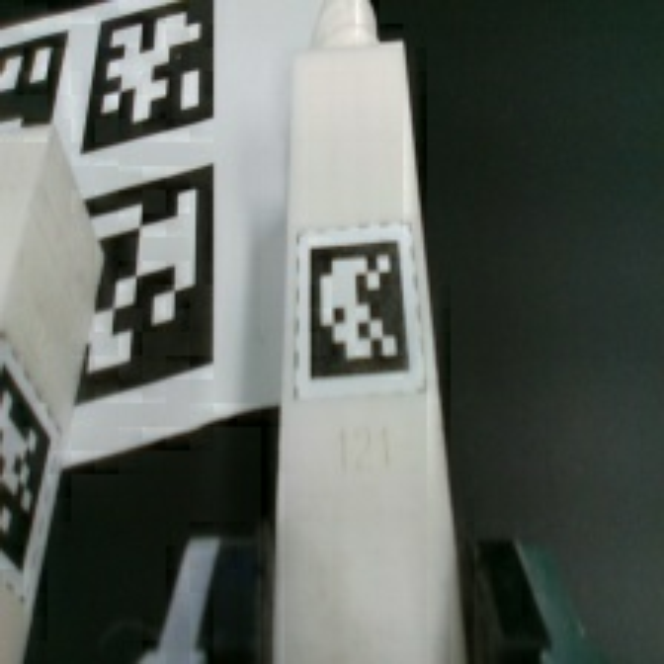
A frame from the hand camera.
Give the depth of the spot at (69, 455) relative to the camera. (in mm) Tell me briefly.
The depth of the spot at (69, 455) is 131 millimetres.
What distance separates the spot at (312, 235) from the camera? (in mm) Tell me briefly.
The spot at (312, 235) is at a depth of 109 millimetres.
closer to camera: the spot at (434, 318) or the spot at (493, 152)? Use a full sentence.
When the spot at (434, 318) and the spot at (493, 152) are compared by distance to the camera, the closer is the spot at (434, 318).
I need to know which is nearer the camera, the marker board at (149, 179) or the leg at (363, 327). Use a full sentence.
In this photo, of the marker board at (149, 179) and the leg at (363, 327), the one closer to the camera is the leg.
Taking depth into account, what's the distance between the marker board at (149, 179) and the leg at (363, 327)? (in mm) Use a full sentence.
The straight-line distance between the marker board at (149, 179) and the leg at (363, 327) is 104 millimetres.
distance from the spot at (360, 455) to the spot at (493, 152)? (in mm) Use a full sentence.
The Euclidean distance from the spot at (360, 455) to the spot at (493, 152) measures 94 millimetres.
